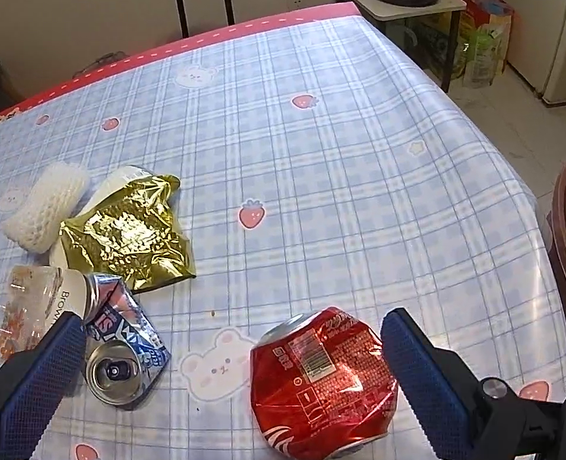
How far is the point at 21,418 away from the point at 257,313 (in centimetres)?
23.6

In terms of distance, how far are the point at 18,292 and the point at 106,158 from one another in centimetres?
20.3

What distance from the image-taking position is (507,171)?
0.897ft

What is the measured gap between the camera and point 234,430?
0.25 m

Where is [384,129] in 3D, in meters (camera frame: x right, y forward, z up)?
(0.108, 0.363, 0.103)

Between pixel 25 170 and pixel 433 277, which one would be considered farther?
pixel 25 170

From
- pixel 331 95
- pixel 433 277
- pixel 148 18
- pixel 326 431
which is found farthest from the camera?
pixel 148 18

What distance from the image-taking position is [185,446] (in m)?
0.24

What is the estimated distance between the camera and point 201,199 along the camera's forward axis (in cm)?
35.9

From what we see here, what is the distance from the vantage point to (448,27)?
1.17 metres

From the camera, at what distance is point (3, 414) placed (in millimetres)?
54

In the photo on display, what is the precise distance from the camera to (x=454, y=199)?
0.958ft

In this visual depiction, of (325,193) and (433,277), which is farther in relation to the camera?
(325,193)

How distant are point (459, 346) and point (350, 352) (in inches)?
3.52

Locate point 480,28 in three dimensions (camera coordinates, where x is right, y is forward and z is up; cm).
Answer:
(83.5, 115.2, 77.8)

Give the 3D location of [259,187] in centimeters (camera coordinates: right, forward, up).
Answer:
(-2.3, 35.5, 4.2)

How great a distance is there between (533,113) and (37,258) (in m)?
1.72

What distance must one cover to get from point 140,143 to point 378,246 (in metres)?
0.31

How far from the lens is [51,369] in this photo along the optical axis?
0.08m

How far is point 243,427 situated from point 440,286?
18.4 cm

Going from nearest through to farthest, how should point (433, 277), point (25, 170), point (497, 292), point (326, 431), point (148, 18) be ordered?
point (326, 431), point (497, 292), point (433, 277), point (25, 170), point (148, 18)

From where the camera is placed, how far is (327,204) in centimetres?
33.3
